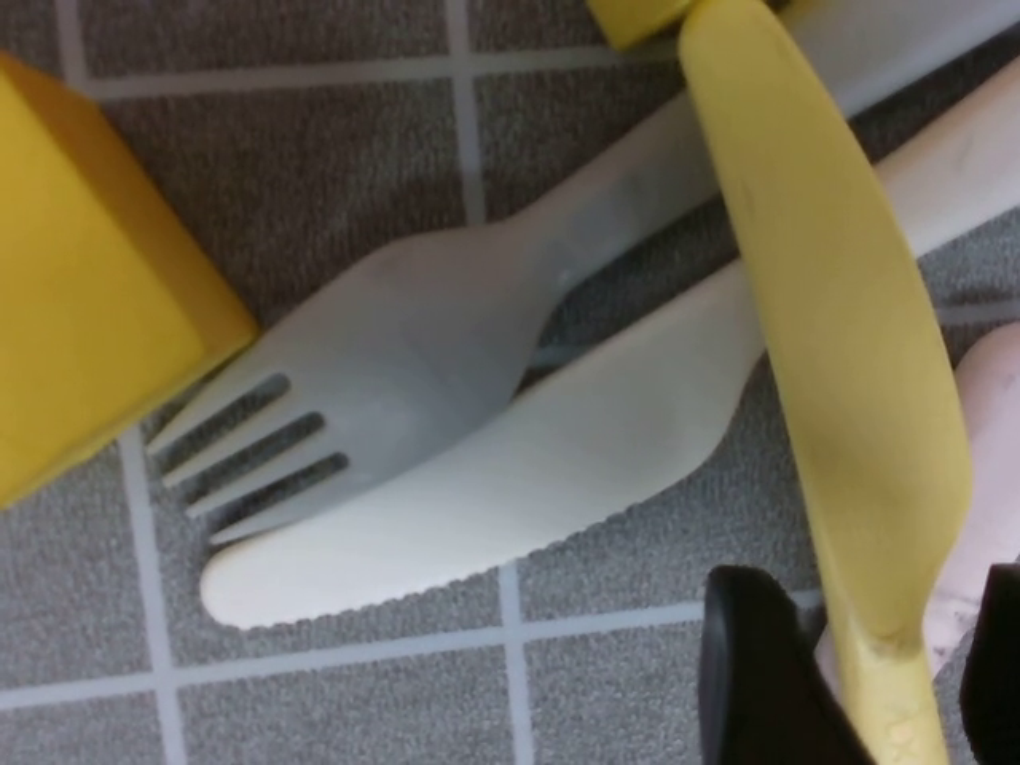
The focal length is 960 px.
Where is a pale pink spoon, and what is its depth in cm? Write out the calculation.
Pixel: (990, 367)
Opposite edges: (966, 632), (1004, 327)
Size in pixels = sqrt((1004 - 966)**2 + (632 - 327)**2) = 307 px
Actual size ~ 4.8 cm
Depth = focal length * actual size / size in pixels = 960 * 4.8 / 307 = 15.0 cm
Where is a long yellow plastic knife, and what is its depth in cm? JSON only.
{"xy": [848, 317], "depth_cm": 12.1}
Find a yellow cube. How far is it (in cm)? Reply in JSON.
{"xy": [118, 314], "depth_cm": 10.3}
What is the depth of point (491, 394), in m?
0.138
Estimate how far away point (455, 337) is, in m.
0.136
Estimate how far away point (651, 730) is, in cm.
15.3
